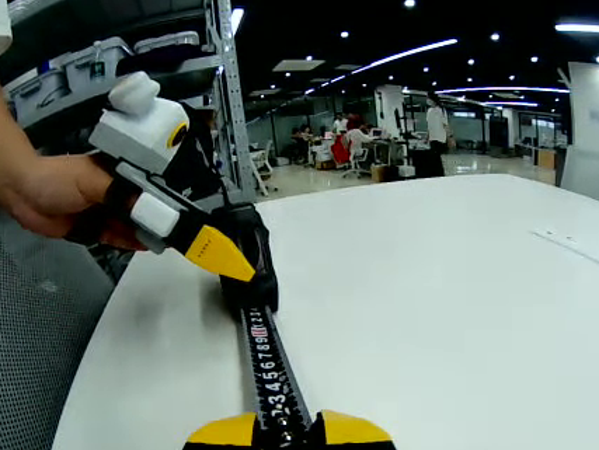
**Need depth of the black tape measure case from the camera. Don't guess: give "unknown" if it isn't shown.**
224 millimetres or so.

**Let me know whether pixel (286, 150) is farther from the camera than 3000 millimetres. True or false?**
true

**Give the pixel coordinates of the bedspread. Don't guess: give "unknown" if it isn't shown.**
unknown

**Please compare pixel (107, 418) and pixel (55, 341) and say which is nearer to the camera.**
Pretty sure it's pixel (107, 418).

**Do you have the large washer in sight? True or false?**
false

**Point to the dark numbered blade. Don't guess: give "unknown" if it isn't shown.**
(270, 382)

